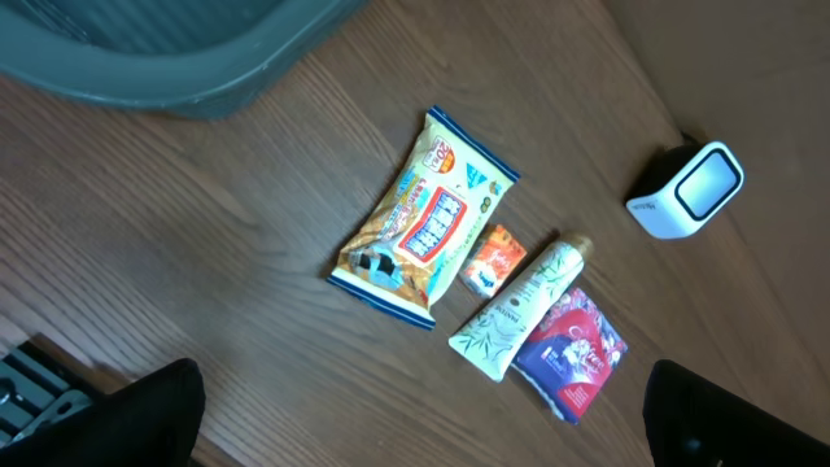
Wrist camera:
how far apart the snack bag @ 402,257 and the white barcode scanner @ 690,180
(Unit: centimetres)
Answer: My estimate is 39.7 centimeters.
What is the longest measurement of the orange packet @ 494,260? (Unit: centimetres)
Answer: Around 8.1 centimeters, longest side.
